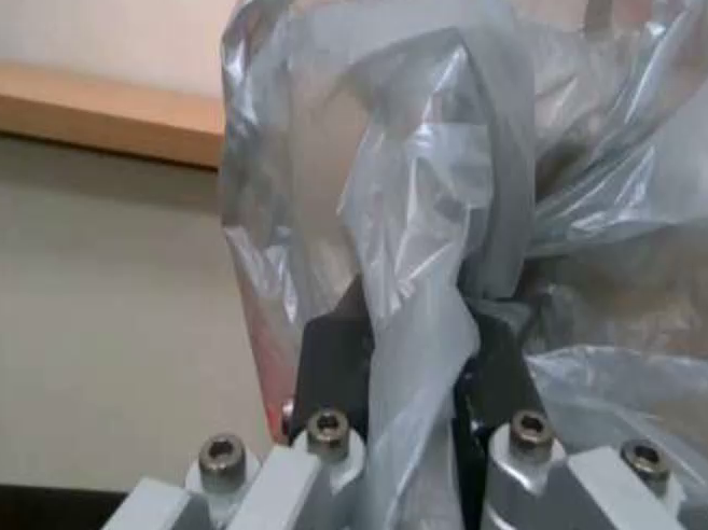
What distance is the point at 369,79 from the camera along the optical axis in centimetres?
12.7

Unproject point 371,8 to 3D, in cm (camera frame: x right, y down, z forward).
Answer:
(0.4, -4.7, 13.2)

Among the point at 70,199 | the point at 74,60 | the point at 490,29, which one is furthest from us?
the point at 74,60

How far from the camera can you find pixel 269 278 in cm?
15.1

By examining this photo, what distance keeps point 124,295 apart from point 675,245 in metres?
0.236

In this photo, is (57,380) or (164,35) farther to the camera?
(164,35)

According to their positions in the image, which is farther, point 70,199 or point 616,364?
point 70,199

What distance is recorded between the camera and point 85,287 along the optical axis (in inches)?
10.24

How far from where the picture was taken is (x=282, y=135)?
142mm

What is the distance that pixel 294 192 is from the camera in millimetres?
143

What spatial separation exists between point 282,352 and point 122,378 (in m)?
0.157

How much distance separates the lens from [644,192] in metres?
0.145

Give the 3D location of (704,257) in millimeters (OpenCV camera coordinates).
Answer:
(98, -1, 146)

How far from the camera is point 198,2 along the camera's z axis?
1.830 ft

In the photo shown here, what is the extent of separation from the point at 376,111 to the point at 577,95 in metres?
0.058

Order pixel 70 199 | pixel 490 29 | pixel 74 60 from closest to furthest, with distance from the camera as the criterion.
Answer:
pixel 490 29 < pixel 70 199 < pixel 74 60

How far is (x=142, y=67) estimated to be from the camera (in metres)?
0.560

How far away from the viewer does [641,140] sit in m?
0.148

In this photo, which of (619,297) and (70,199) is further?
(70,199)

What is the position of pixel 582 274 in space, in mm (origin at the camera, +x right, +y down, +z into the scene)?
(65, 2, 150)

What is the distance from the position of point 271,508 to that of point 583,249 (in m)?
0.107

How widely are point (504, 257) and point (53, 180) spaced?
0.697 feet

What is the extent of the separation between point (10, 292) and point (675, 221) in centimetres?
28.0
